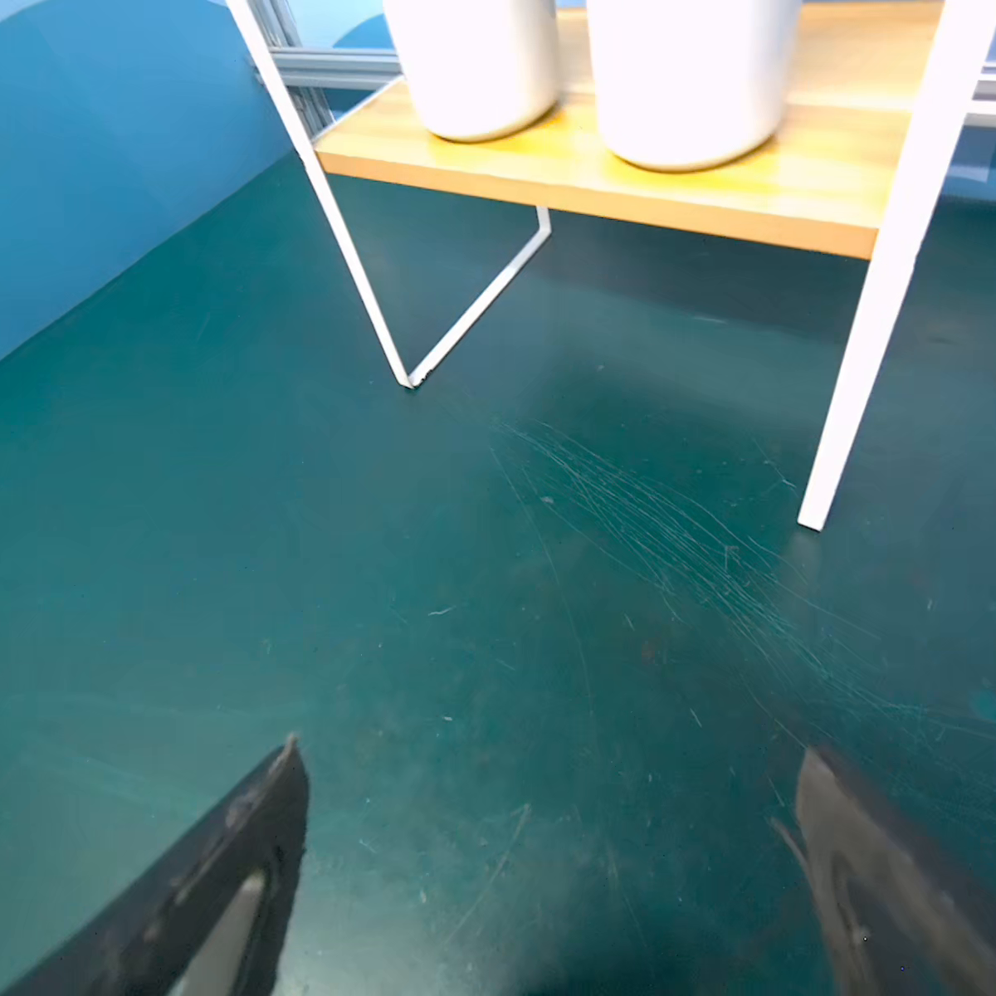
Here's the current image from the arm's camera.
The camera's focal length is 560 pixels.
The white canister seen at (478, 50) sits twenty-seven centimetres from the gripper's fingertips.
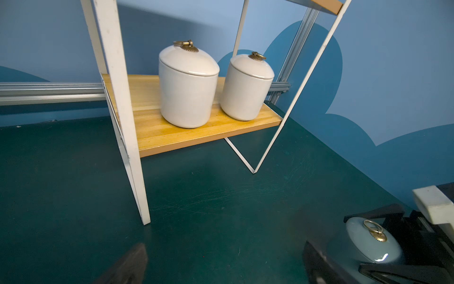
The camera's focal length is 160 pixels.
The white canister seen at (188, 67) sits sixteen centimetres from the gripper's fingertips.
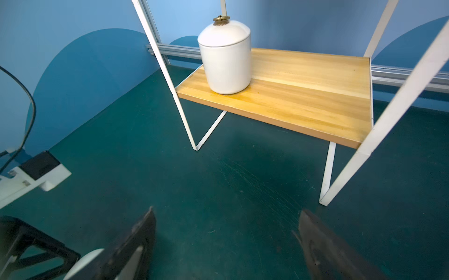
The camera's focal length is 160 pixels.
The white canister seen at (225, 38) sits twenty-one centimetres from the gripper's fingertips.
